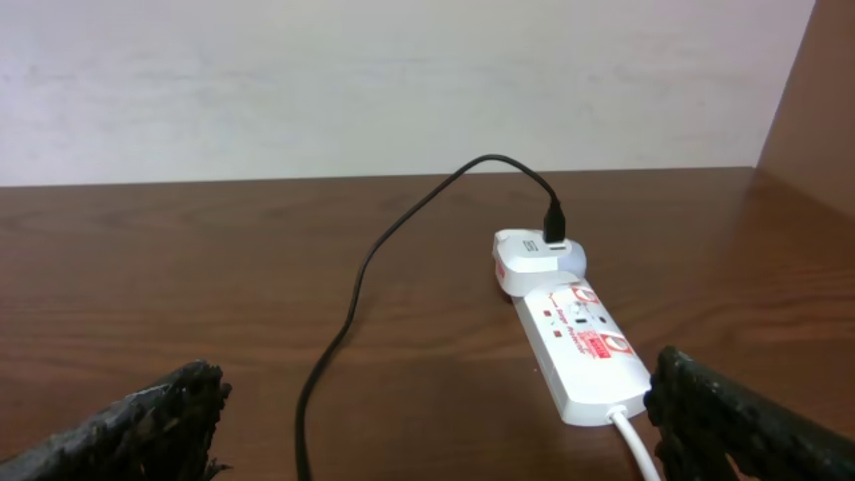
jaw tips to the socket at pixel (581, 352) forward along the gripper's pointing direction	0.16 m
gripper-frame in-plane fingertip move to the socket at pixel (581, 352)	Right by 0.11 m, down by 0.12 m
